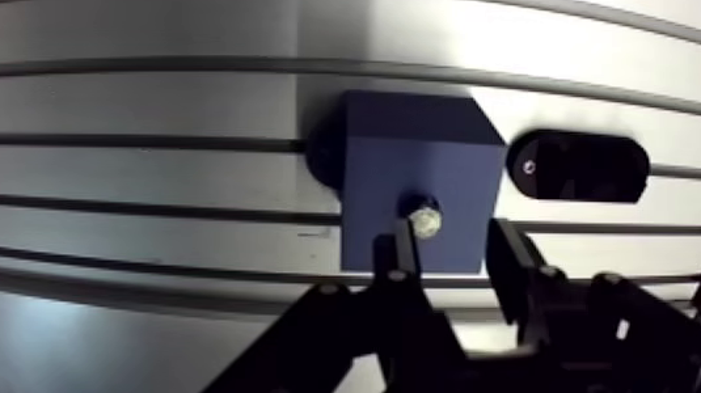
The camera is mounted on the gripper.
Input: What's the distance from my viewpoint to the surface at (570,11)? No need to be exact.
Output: Roughly 27cm
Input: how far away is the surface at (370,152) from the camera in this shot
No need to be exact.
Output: Roughly 23cm
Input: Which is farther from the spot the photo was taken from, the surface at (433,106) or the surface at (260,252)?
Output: The surface at (260,252)
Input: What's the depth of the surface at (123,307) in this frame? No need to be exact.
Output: Roughly 35cm
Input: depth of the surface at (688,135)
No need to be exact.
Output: Roughly 30cm
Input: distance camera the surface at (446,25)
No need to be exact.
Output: Roughly 26cm
